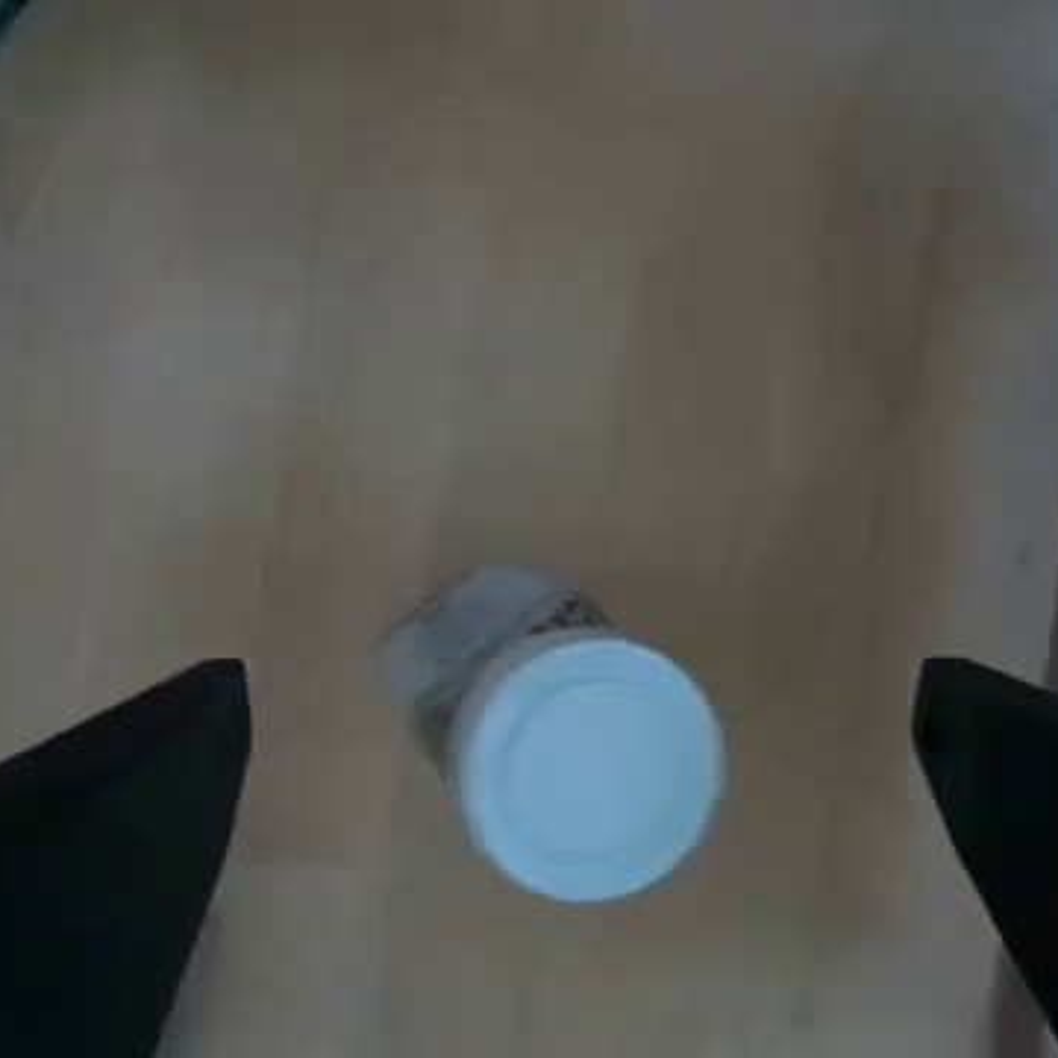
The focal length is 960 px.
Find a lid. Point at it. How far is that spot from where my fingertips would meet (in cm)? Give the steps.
Where the fingertips would meet: pixel (588, 697), depth ≈ 10.9 cm
Lid: pixel (592, 759), depth ≈ 16.3 cm
Ahead = object depth - fingertip depth = 16.3 - 10.9 = 5.4 cm
Right of the fingertips ≈ 0.6 cm
Down from the fingertips ≈ 2.0 cm
Distance = √(ahead² + right² + down²) = √(5.4² + 0.6² + 2.0²) = 5.8 cm
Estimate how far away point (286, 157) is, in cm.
24.5
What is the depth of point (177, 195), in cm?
24.0
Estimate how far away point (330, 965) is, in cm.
26.1
